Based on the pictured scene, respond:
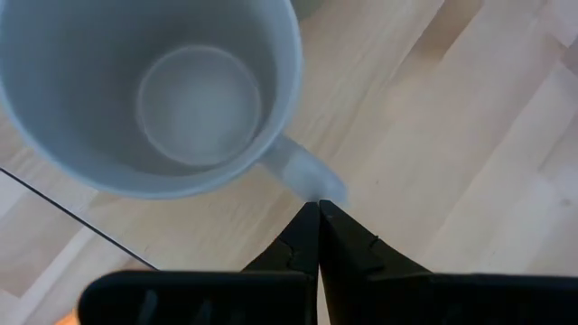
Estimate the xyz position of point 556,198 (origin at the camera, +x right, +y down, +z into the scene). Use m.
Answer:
(0.257, 0.031, 0.281)

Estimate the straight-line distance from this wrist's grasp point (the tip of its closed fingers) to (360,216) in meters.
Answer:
0.157

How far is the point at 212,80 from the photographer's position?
8.49 inches

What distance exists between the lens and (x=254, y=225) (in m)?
0.223

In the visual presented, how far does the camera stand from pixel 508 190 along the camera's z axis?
27.5cm

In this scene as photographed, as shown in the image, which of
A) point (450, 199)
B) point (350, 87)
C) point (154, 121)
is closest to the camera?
point (154, 121)

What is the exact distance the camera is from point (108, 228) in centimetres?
22.7

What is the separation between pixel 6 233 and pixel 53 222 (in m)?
0.033

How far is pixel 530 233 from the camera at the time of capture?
0.904ft

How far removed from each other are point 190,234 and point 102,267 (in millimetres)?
74

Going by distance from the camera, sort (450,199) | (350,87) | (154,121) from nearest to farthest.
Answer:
1. (154,121)
2. (350,87)
3. (450,199)

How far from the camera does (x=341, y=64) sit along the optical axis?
24.3cm

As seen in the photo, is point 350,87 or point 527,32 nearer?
point 350,87

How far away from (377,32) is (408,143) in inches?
3.98

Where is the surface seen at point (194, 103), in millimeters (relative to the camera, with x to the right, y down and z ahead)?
(-71, -46, 214)

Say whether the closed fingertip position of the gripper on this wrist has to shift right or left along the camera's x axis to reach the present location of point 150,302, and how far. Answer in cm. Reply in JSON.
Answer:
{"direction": "left", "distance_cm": 2.7}

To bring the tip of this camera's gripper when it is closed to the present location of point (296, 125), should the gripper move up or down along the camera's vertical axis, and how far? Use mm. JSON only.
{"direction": "up", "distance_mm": 51}

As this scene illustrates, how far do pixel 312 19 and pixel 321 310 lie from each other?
0.803 ft

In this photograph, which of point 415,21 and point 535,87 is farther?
point 535,87

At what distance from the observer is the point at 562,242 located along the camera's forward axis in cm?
27.8

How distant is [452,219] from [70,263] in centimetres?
32.2

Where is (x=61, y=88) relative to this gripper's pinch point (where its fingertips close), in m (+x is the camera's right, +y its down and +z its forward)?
(-0.120, -0.056, 0.028)

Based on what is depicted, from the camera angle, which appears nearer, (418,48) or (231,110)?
(231,110)

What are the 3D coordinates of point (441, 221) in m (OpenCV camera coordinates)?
(0.137, 0.050, 0.265)

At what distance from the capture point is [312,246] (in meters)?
0.072

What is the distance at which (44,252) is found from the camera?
0.725 feet
